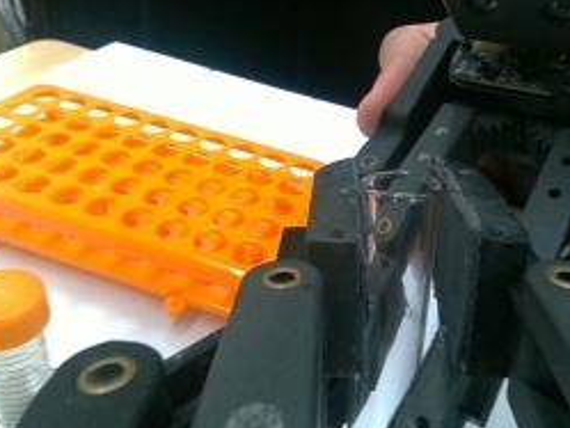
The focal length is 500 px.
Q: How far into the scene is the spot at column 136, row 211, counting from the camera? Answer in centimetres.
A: 29.4 centimeters
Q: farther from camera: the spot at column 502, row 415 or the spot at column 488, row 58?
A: The spot at column 502, row 415
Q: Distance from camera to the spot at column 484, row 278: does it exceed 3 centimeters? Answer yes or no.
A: Yes
